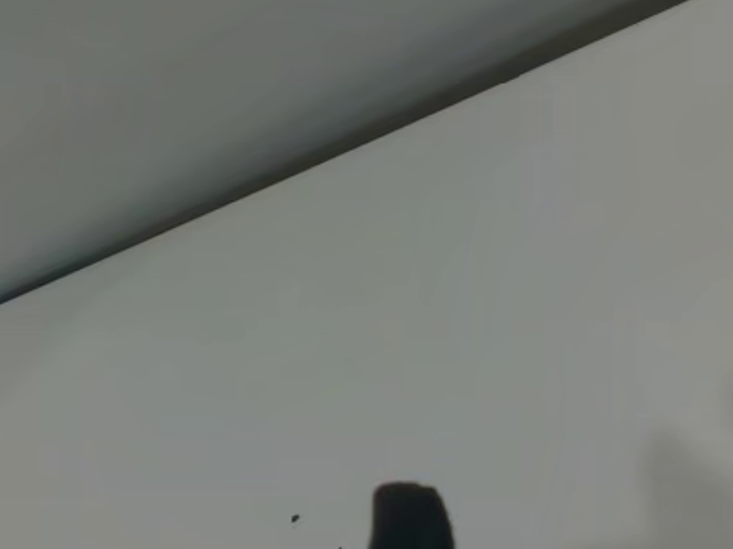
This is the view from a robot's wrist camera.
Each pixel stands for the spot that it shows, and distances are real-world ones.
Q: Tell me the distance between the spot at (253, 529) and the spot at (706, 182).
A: About 25.2cm apart.
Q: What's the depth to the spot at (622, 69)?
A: It's 49.8cm away.
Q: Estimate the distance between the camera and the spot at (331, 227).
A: Roughly 54.3cm from the viewpoint.
